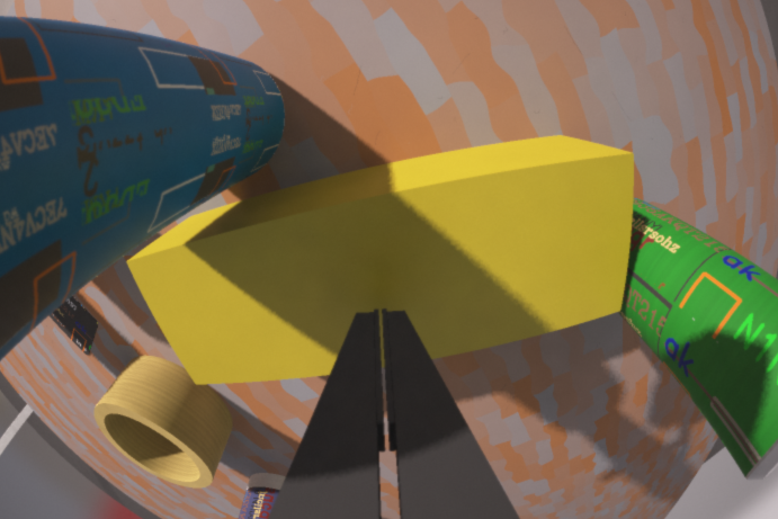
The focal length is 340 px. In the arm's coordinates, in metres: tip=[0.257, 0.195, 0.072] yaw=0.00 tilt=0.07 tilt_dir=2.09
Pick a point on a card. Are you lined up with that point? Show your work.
Card: at (75, 323)
Spot straight below the gripper: (381, 309)
Error right in the image ≈ -0.234 m
Error up in the image ≈ -0.052 m
Image right, in the arm's axes = (cos(yaw), sin(yaw)) = (cos(0.00), sin(0.00)) = (1.000, 0.000)
Image up, in the arm's axes = (-sin(yaw), cos(yaw)) = (0.000, 1.000)
Move = error right × image right + error up × image up = -0.234 × (1.000, 0.000) + (-0.052) × (0.000, 1.000) = (-0.234, -0.052) m
Goal = tip + move = (0.257, 0.195) + (-0.234, -0.052) = (0.023, 0.143) m
Distance to move = √((-0.234)² + (-0.052)²) = 0.240 m
Lined up (within 0.02 m)? 0.240 ≥ 0.02, so no
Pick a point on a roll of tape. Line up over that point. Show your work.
Roll of tape: at (169, 413)
Spot straight below the gripper: (381, 309)
Error right in the image ≈ -0.128 m
Error up in the image ≈ -0.085 m
Image right, in the arm's axes = (cos(yaw), sin(yaw)) = (cos(0.00), sin(0.00)) = (1.000, 0.000)
Image up, in the arm's axes = (-sin(yaw), cos(yaw)) = (0.000, 1.000)
Move = error right × image right + error up × image up = -0.128 × (1.000, 0.000) + (-0.085) × (0.000, 1.000) = (-0.128, -0.085) m
Goal = tip + move = (0.257, 0.195) + (-0.128, -0.085) = (0.129, 0.110) m
Distance to move = √((-0.128)² + (-0.085)²) = 0.154 m
Lined up already (within 0.02 m)? 0.154 ≥ 0.02, so no
